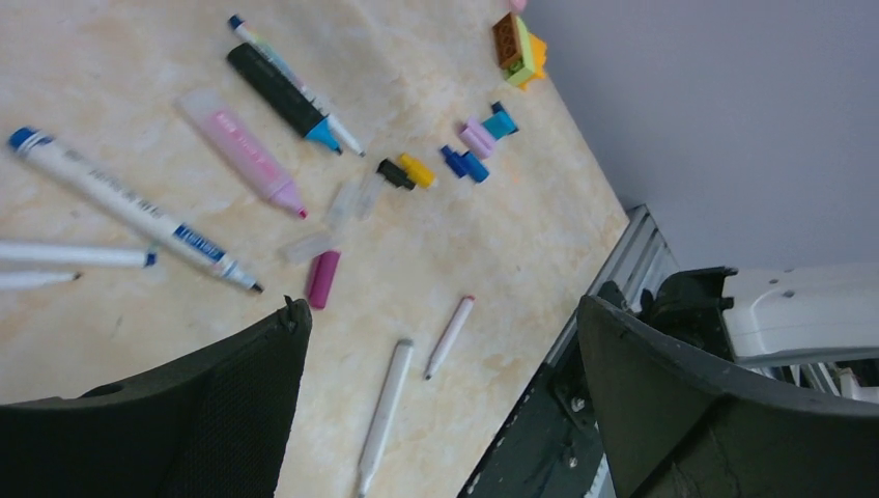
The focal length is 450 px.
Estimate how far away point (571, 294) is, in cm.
51.1
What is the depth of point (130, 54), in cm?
27.1
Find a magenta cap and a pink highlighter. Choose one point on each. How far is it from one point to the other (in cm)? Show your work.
Magenta cap: pixel (324, 265), depth ≈ 30.6 cm
Pink highlighter: pixel (211, 116), depth ≈ 28.2 cm
Offset in the image plane ≈ 11.5 cm
Depth offset = 30.6 − 28.2 = 2.4 cm
Straight-line distance = √(offset in the image plane² + depth offset²) = √(11.5² + 2.4²) = 11.7 cm
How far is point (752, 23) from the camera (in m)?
0.536
